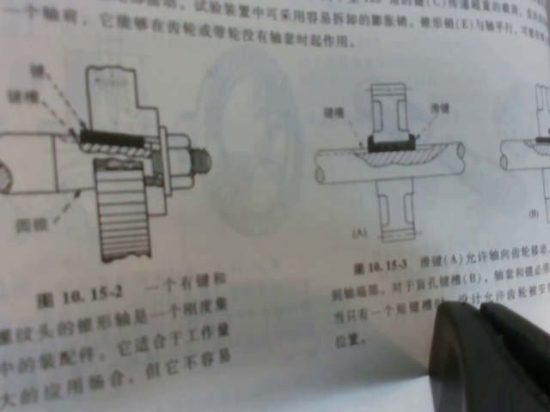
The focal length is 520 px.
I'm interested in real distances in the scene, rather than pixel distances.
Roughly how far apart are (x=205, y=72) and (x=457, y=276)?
0.077 meters

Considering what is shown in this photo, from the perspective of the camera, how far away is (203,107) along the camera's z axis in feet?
0.353

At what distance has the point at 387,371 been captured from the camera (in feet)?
0.386

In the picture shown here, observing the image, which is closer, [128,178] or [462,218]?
[128,178]

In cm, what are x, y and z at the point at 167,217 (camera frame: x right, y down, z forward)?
(-2.0, 0.1, 10.1)

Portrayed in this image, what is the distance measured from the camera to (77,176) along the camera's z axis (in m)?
0.095

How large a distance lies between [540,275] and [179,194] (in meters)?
0.098

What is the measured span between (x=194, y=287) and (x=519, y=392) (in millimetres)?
58

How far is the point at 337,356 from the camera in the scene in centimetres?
11.3

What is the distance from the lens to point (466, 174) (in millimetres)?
132

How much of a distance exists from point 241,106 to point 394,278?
53mm

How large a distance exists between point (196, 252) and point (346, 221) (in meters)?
0.036

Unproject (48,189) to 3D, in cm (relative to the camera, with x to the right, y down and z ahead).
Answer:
(-3.9, -0.4, 9.2)

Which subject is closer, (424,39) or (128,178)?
(128,178)

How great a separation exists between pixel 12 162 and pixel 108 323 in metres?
0.033

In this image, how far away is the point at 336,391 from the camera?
112mm

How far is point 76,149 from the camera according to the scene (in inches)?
3.76

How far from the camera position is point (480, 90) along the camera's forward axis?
0.137 metres

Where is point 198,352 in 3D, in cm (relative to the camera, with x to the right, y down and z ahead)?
(-1.4, 2.7, 10.1)

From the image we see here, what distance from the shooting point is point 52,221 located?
0.092m
